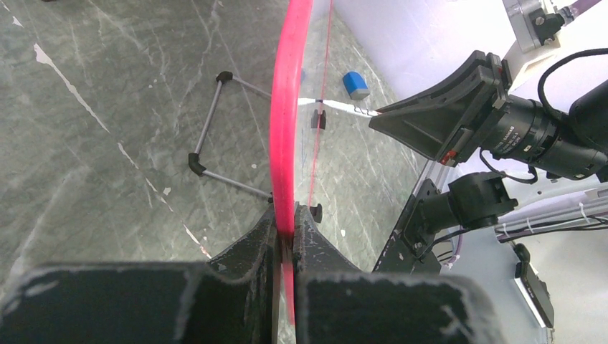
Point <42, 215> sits 23.8 cm from the camera.
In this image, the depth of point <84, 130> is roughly 27.9 cm.
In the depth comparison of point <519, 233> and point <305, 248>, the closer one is point <305, 248>.
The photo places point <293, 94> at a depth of 9.4 cm.
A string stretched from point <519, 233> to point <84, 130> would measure 90.7 cm.
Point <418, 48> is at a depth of 71.6 cm.
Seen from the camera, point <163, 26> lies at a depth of 38.0 cm.
